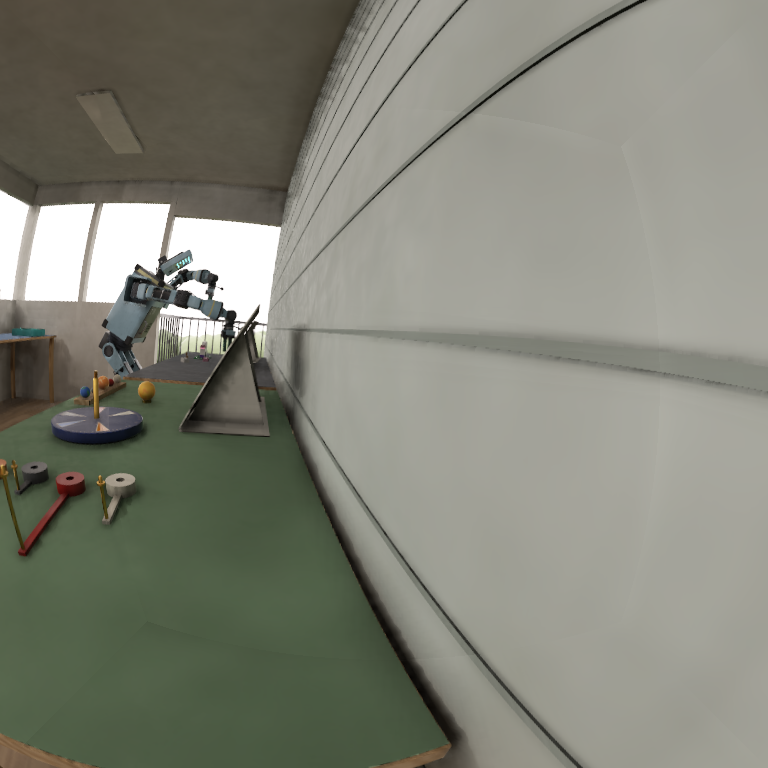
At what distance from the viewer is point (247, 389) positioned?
28.84 inches

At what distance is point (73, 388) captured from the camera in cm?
280.3

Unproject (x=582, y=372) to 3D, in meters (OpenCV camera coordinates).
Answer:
(0.072, -0.004, 0.113)

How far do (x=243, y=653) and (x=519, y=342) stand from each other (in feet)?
0.85

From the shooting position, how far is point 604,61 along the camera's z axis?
0.269 feet

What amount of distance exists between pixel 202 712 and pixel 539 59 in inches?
16.05

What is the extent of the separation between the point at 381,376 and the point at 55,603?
345 mm

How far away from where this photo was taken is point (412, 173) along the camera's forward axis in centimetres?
26.5

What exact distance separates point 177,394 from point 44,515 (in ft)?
2.47

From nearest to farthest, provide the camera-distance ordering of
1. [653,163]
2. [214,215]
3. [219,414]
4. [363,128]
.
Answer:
[653,163] < [363,128] < [219,414] < [214,215]

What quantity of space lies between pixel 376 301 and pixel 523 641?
0.957ft

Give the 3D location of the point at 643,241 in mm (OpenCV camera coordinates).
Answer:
(85, -47, 87)

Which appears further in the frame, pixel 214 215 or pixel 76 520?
pixel 214 215

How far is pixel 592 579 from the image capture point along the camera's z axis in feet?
0.31

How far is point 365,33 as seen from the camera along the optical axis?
0.57m

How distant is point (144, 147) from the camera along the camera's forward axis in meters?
2.07

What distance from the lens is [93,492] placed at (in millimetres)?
320

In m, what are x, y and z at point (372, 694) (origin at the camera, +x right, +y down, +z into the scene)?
(-0.007, 0.199, 0.163)

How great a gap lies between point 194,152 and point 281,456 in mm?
3160

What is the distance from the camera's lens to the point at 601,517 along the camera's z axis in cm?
9.8

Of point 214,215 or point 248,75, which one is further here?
point 214,215

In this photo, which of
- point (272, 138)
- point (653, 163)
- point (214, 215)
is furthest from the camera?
point (214, 215)

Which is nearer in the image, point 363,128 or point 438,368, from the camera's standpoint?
point 438,368
